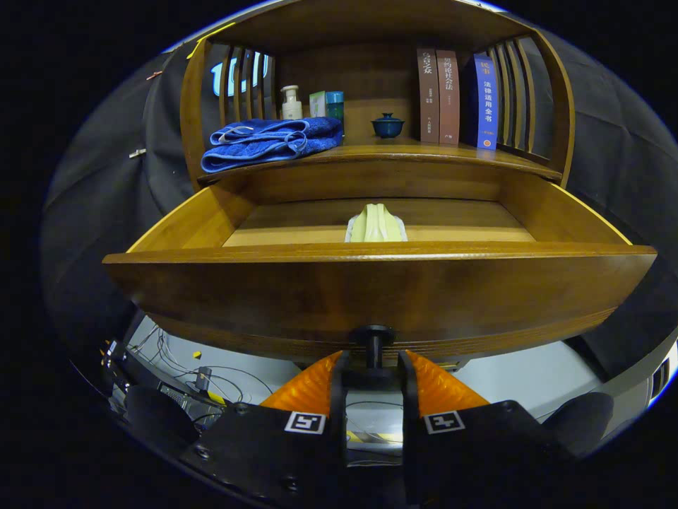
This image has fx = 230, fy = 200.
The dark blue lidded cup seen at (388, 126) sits 39.2 cm from the camera.
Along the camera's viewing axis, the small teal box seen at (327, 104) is 39.0 cm out.
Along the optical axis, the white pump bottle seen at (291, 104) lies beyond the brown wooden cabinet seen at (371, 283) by 28.7 cm.
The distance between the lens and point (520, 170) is 20.2 cm.
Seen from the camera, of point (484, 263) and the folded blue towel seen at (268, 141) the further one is the folded blue towel seen at (268, 141).
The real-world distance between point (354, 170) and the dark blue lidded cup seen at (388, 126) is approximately 15.5 cm.
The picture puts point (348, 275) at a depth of 10.8 cm.
